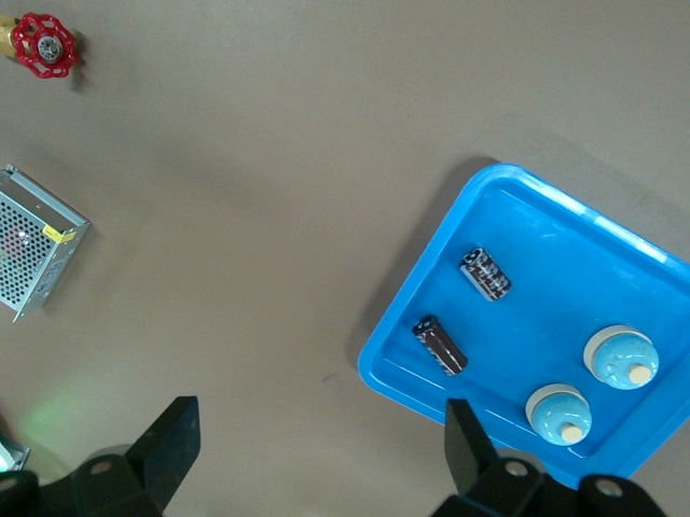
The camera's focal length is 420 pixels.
**If someone blew on the red handwheel located at [44, 45] from the side facing the middle of the photo, which way would it drift in the image, right or left?**
left

**If a tool sits on the left side of the capacitor located at [429, 333] in the camera's view and pushes it sideways, will the capacitor located at [429, 333] move away from the gripper?**
yes

**If the picture were gradually cropped from its left side, which of the capacitor located at [429, 333] or the red handwheel located at [44, 45] would survive longer?**
the capacitor

**Compared with panning left, does panning the camera right carry less or more chance of the tray located at [583, 275] blocking the middle of the view?**
more

